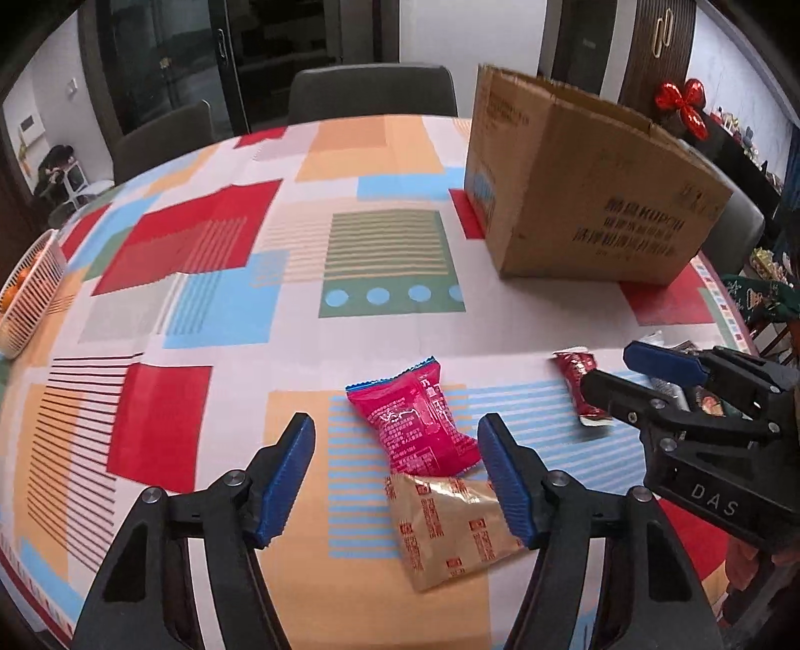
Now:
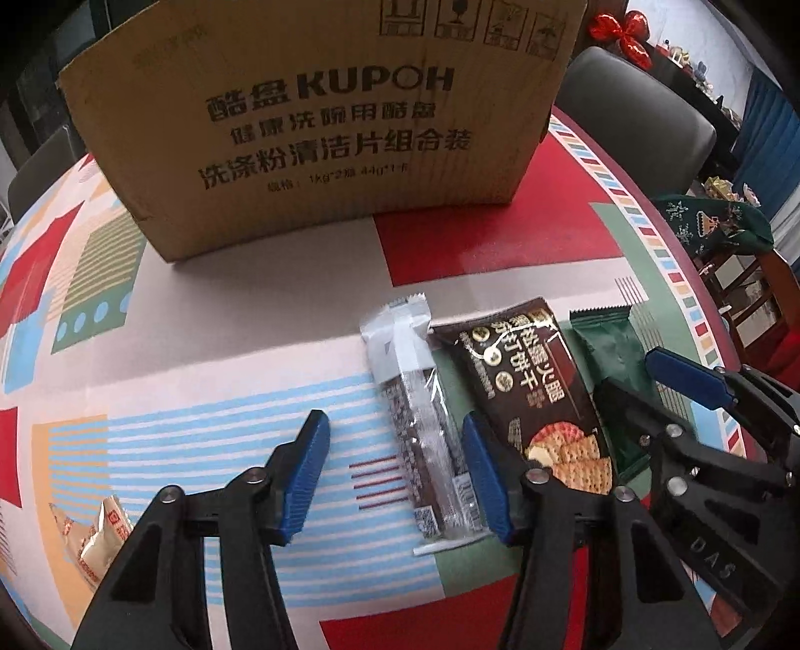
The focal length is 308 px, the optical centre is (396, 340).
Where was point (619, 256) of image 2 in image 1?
[713, 322]
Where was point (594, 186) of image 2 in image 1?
[696, 275]
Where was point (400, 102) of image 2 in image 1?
[662, 231]
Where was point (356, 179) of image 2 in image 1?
[627, 261]
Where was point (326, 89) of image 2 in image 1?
[647, 217]
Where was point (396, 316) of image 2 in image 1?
[654, 340]
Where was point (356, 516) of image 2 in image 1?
hidden
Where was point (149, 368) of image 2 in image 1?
[512, 349]
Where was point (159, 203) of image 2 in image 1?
[543, 234]
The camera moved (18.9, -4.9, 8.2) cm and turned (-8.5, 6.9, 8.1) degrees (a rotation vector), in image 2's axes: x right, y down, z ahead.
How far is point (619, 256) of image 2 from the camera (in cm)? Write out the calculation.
In image 1: (713, 322)
Lens distortion: too large to triangulate
Depth by eye ≈ 17.3 cm
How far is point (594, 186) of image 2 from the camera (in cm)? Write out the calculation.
In image 1: (696, 275)
Lens distortion: too large to triangulate
Depth by eye ≈ 20.8 cm
